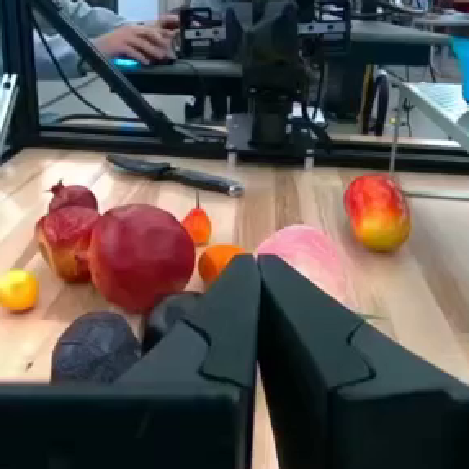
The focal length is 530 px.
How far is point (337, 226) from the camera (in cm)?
56.7
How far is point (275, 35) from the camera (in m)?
0.53
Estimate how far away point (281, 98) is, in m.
0.73
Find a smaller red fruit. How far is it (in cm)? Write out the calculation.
Location: (66, 224)
Opposite edges: (59, 275), (70, 206)
Size in pixels = sqrt((70 - 59)^2 + (275 - 206)^2) = 70 px
Physical size: about 5.8 cm
Distance = focal length * physical size / size in pixels = 530 * 5.8 / 70 = 43.9 cm
